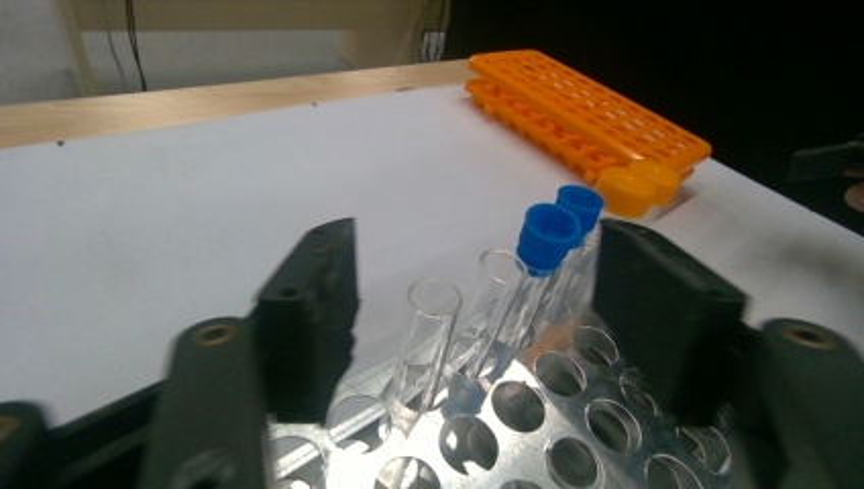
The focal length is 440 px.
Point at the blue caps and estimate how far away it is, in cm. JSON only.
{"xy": [549, 237], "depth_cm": 12.7}
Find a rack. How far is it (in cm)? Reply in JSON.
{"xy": [510, 418], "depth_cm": 14.3}
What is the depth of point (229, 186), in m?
0.311
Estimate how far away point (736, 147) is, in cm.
96.0
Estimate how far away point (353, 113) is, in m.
0.430
